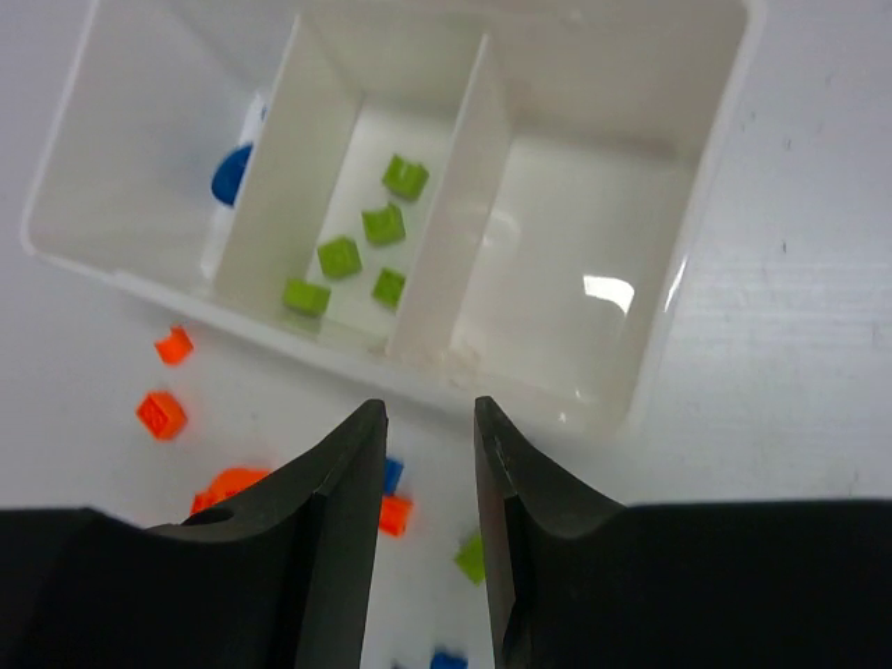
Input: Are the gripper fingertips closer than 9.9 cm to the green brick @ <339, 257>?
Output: no
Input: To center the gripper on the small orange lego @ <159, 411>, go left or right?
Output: left
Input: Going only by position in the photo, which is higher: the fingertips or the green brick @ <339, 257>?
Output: the green brick @ <339, 257>
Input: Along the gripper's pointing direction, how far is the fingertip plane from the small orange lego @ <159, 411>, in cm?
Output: 8.3
